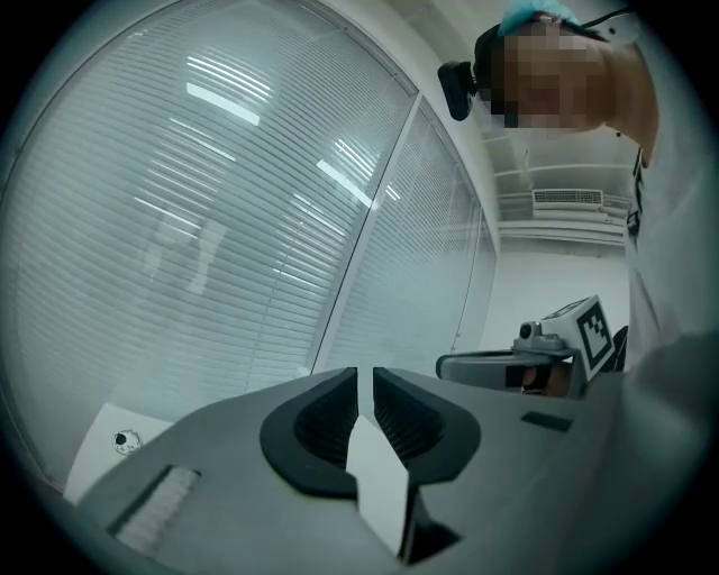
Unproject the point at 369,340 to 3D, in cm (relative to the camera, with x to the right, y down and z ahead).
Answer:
(2.9, 19.0, 57.2)

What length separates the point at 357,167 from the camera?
46.5 cm

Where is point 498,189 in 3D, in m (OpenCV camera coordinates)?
(1.864, -1.321, 1.737)

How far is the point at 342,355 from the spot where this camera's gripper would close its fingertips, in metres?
0.439

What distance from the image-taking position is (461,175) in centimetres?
94.0

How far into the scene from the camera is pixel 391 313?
2.054ft

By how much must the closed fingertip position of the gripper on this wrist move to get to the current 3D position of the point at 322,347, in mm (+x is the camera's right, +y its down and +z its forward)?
(-107, 108, 317)

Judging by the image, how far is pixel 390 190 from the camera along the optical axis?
21.69 inches

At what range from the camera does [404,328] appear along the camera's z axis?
0.692 m

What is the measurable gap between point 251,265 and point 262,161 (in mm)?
241

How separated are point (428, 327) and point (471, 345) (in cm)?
103.7

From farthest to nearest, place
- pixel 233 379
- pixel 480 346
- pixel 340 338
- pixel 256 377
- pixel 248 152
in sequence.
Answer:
pixel 480 346
pixel 340 338
pixel 256 377
pixel 233 379
pixel 248 152

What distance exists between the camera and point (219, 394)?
29.9 cm

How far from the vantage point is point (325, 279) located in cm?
45.4

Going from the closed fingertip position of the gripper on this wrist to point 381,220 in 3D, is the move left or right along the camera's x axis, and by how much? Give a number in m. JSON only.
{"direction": "right", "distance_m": 0.061}

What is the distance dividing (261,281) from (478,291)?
159.4 cm

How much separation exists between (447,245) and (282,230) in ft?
2.721

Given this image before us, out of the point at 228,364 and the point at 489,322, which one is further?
the point at 489,322

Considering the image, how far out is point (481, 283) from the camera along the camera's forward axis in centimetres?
138.5

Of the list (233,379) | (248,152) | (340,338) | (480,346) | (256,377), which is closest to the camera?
(248,152)

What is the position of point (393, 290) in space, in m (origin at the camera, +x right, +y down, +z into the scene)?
(0.122, 0.014, 0.618)

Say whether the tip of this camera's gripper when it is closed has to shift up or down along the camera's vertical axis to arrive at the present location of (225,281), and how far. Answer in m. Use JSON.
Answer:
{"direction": "up", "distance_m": 0.064}

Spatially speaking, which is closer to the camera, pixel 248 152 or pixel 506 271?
pixel 248 152

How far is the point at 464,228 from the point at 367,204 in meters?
0.846

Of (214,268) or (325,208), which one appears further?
(325,208)

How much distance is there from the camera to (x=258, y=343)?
35.9 cm

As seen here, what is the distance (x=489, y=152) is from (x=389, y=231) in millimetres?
2220
